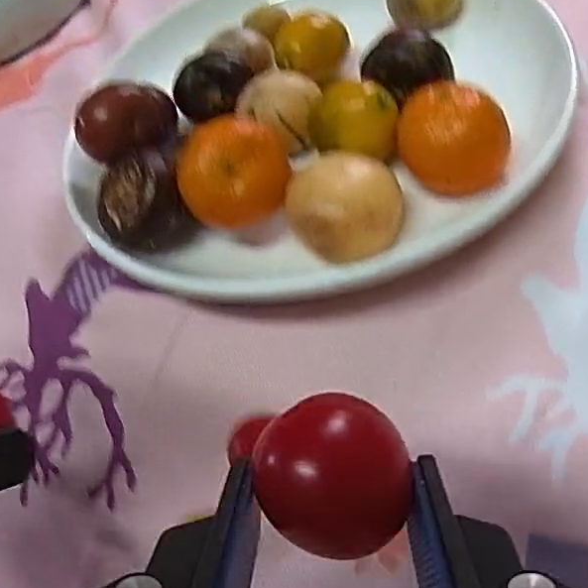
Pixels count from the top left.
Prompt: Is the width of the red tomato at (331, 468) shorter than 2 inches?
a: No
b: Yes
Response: b

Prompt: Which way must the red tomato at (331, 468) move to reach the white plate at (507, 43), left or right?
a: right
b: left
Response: a

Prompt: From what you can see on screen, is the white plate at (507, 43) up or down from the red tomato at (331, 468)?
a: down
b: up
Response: b

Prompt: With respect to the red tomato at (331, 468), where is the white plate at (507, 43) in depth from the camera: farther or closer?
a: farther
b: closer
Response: a

